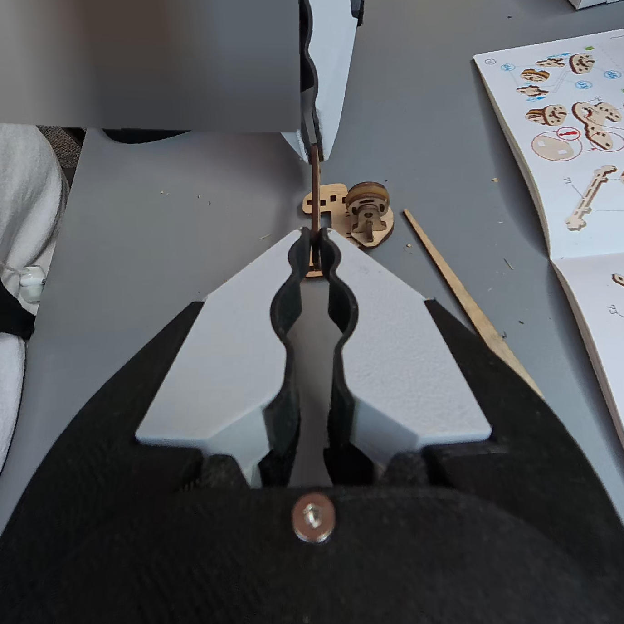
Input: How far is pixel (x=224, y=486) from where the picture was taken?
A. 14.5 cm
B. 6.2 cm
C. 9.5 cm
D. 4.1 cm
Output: B. 6.2 cm
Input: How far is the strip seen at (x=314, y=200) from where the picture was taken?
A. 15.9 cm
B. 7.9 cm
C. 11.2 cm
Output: A. 15.9 cm
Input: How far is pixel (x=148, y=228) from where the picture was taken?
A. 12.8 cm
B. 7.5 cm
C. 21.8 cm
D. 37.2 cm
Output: C. 21.8 cm
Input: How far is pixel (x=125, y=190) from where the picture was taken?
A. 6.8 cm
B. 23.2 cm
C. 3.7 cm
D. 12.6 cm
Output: B. 23.2 cm
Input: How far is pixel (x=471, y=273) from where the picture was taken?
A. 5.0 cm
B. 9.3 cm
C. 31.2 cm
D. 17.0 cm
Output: D. 17.0 cm
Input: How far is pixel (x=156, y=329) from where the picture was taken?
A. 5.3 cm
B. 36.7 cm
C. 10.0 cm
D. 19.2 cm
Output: D. 19.2 cm
